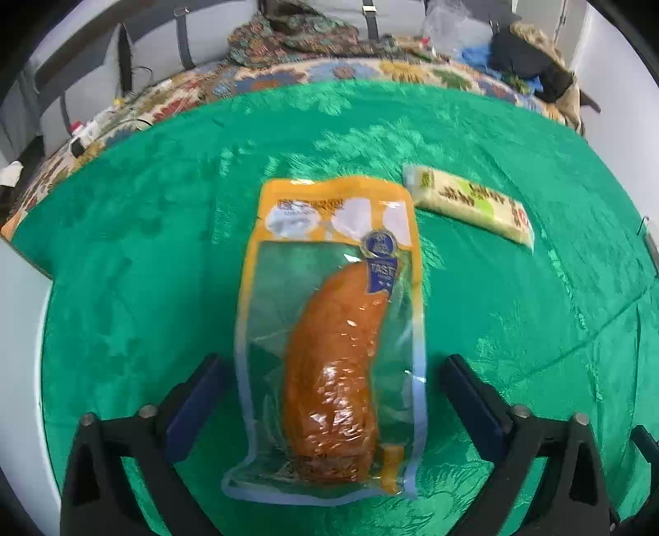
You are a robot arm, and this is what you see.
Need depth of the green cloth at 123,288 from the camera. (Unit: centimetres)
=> That's 13.0 centimetres.
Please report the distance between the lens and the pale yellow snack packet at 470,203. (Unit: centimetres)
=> I'd say 14.1 centimetres.
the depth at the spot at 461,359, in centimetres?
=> I'd say 10.0 centimetres.
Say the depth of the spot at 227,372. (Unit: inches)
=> About 4.3 inches from the camera.
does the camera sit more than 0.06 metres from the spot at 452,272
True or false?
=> True.
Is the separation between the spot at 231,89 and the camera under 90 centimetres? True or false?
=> True.
